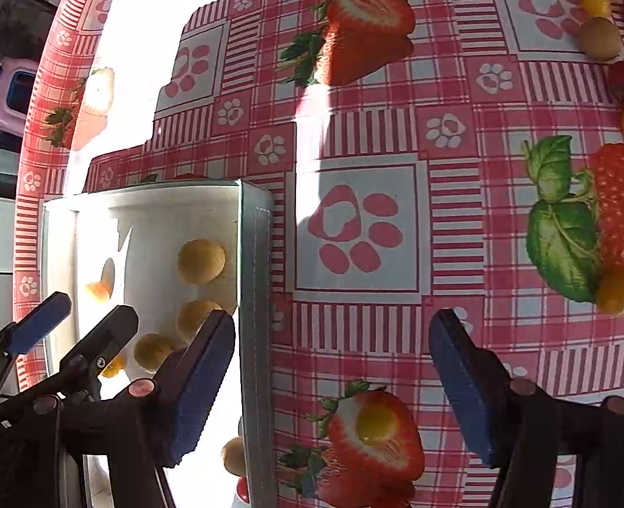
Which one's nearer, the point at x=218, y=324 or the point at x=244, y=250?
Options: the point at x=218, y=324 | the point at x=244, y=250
the point at x=218, y=324
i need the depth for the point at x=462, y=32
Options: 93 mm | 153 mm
153 mm
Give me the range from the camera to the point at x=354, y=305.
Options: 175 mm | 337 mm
175 mm
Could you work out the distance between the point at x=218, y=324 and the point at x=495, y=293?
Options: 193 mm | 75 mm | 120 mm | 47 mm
120 mm
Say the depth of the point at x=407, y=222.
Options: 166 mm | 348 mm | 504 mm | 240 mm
166 mm
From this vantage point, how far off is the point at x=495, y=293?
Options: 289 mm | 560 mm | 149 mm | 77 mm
149 mm
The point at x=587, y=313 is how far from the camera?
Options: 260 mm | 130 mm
130 mm
